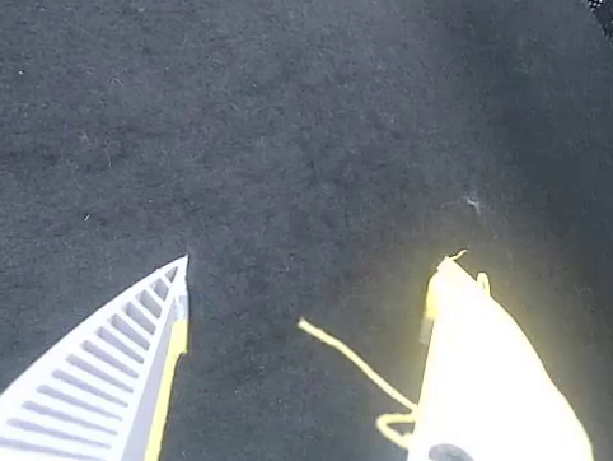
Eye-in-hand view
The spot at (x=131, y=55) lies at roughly 240 millimetres from the camera.
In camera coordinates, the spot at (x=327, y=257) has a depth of 254 millimetres.
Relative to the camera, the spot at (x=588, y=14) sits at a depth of 412 millimetres.
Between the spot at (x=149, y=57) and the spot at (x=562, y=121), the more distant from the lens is the spot at (x=562, y=121).
